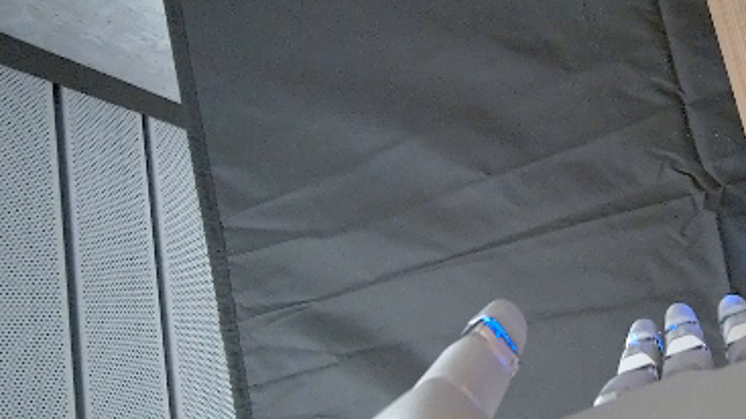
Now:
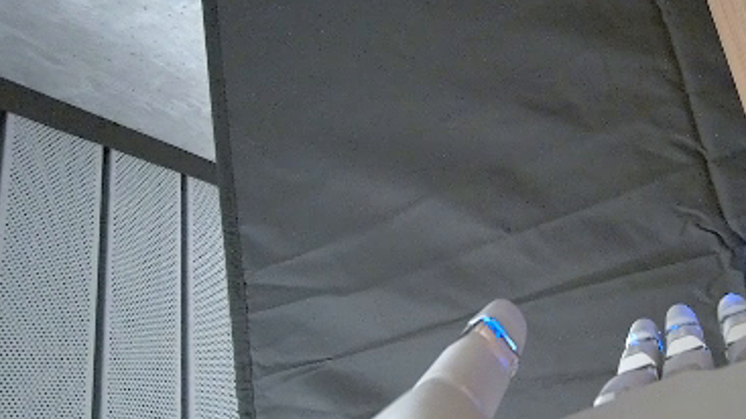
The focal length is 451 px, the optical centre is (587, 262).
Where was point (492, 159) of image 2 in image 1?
[471, 100]
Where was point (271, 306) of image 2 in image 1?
[251, 249]
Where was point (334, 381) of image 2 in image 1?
[319, 321]
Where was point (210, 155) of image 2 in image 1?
[172, 94]
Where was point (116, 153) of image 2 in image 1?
[68, 91]
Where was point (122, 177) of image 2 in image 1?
[78, 118]
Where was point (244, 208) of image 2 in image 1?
[215, 149]
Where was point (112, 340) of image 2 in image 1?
[85, 286]
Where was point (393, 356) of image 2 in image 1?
[377, 297]
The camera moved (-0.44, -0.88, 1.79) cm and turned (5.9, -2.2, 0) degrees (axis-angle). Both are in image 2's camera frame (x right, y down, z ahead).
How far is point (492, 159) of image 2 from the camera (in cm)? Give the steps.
Same point in image 1: (471, 100)
Lens distortion: small, but non-square pixels can throw off triangulation
Depth ≈ 63.7 cm
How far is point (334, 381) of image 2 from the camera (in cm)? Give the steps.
Same point in image 1: (319, 321)
Lens distortion: small, but non-square pixels can throw off triangulation
Depth ≈ 66.5 cm
